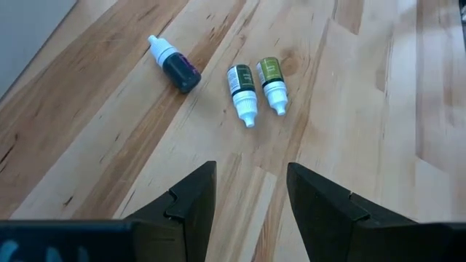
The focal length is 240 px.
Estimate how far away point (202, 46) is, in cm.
20.4
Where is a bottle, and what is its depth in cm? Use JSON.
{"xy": [183, 73], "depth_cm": 17.1}
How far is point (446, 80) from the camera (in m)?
0.32
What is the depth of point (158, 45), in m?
0.18
